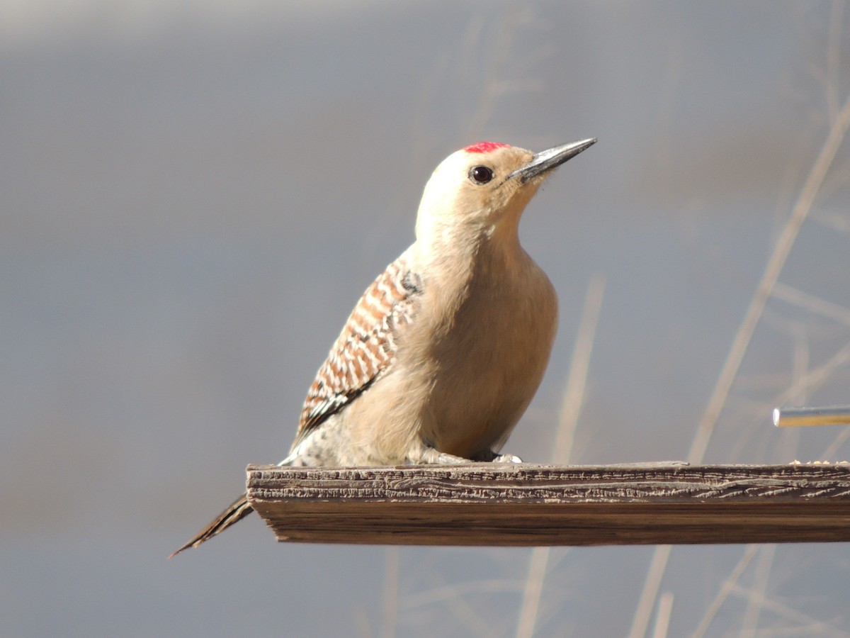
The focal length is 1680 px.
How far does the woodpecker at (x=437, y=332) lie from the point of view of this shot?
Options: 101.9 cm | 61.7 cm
61.7 cm
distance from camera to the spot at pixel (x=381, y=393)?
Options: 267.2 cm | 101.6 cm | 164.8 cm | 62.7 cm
62.7 cm
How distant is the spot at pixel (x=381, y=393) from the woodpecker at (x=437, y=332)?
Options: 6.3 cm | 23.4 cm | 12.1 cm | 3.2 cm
3.2 cm
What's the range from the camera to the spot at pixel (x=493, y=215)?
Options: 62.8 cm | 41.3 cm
62.8 cm
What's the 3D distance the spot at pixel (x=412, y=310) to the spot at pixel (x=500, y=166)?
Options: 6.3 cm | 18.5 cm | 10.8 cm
6.3 cm
